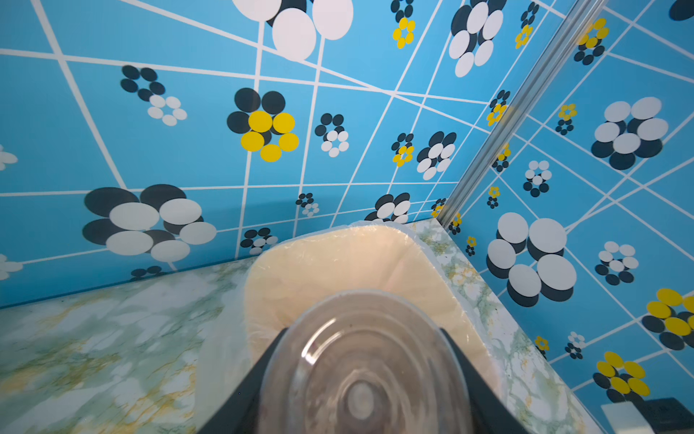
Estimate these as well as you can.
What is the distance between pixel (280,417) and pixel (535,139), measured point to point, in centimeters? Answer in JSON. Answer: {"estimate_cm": 69.6}
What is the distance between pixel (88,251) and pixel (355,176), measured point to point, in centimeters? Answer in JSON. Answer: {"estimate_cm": 46.1}
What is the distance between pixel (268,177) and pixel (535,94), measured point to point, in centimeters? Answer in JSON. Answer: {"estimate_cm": 60.1}
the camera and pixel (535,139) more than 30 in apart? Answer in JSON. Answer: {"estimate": false}
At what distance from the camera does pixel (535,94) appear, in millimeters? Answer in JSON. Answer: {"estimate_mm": 548}
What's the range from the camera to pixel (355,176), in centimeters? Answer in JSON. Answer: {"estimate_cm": 53.7}
